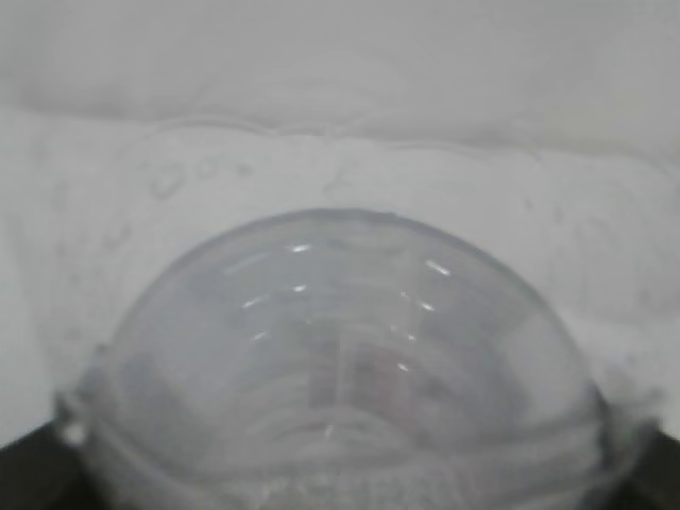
**Find the depth of the surface at (95, 255).
A: 0.251 m B: 0.147 m**
A

**Quick one: the surface at (112, 192) or the surface at (492, 19), which is farther out from the camera?
A: the surface at (492, 19) B: the surface at (112, 192)**
A

**What depth does the camera see the surface at (237, 62) at?
A: 0.727 m B: 0.518 m C: 0.369 m**
C

**What's the distance to the surface at (350, 88) from the camera position?
A: 0.380 m B: 0.846 m C: 0.567 m D: 0.255 m**
A

**Is the separation between the surface at (358, 40) and the camera under 0.8 m?
A: Yes B: No**
A

**Is the camera more than 0.6 m away from the surface at (453, 32)?
A: Yes B: No**
B

